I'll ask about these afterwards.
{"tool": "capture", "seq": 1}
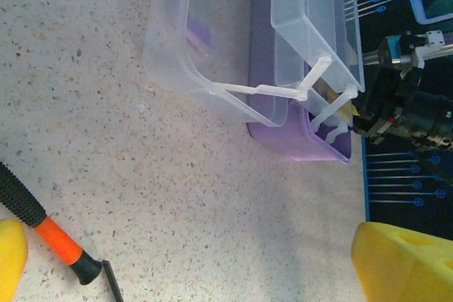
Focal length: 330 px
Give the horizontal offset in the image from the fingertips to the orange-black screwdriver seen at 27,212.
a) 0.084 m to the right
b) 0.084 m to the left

b

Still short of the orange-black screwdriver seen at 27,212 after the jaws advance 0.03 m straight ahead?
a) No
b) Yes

b

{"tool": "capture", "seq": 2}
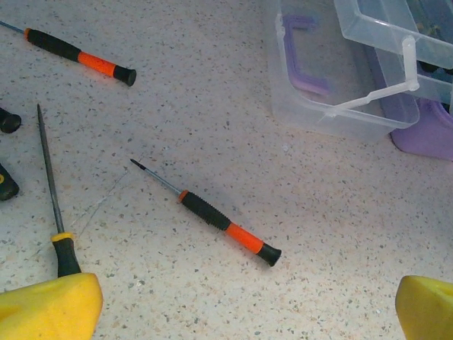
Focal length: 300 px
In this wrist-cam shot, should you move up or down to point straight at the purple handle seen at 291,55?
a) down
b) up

b

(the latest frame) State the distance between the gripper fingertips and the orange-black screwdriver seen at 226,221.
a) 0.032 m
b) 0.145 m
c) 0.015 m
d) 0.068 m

b

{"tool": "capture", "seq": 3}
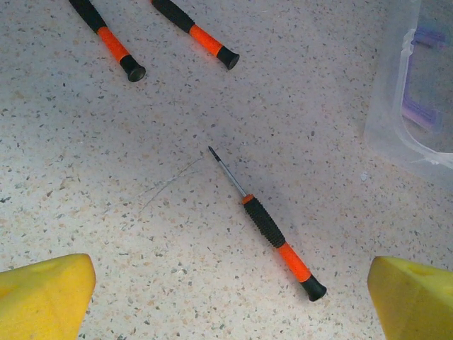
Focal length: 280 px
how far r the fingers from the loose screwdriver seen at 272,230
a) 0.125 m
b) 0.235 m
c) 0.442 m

a

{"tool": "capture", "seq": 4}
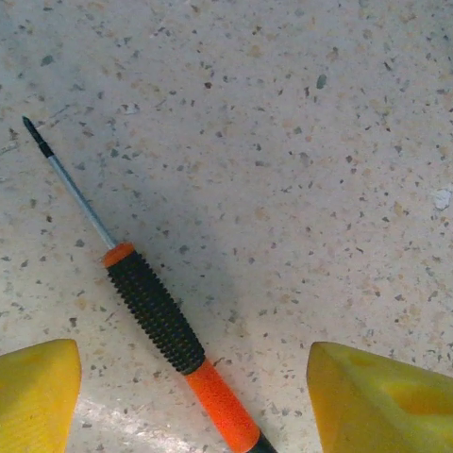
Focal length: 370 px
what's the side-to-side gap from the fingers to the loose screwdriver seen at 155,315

0.012 m to the left.

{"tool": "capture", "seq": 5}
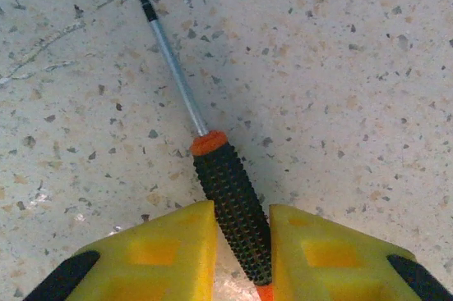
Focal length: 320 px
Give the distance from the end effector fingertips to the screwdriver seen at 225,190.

0.013 m.

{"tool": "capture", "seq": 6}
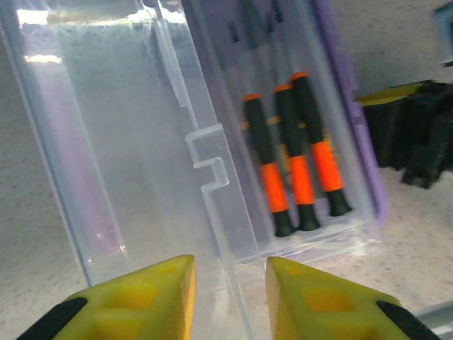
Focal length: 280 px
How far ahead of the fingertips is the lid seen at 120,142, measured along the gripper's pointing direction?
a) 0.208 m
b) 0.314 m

a

